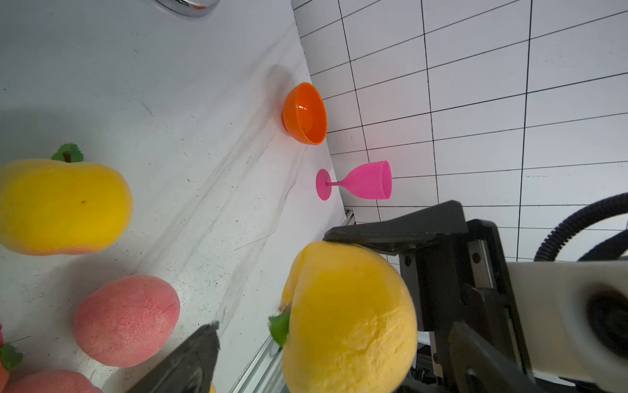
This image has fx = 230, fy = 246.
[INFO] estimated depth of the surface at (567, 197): 45cm.
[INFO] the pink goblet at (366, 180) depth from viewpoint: 50cm.
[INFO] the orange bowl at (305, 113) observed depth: 50cm.
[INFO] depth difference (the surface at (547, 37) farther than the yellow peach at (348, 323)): 28cm.
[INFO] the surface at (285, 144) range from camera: 49cm.
